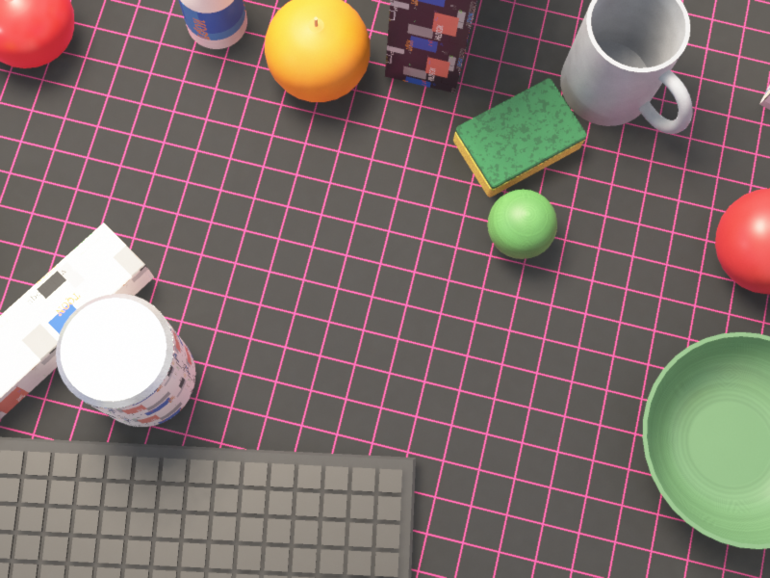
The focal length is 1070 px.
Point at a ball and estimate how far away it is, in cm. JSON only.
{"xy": [522, 223], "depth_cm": 76.9}
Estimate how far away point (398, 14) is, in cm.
74.6
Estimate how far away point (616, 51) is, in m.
0.85
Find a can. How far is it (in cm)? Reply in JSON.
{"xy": [125, 360], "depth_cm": 67.6}
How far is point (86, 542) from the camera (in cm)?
73.8
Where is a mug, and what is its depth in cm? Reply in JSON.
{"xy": [631, 45], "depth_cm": 85.0}
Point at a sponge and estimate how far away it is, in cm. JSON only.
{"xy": [519, 137], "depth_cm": 81.1}
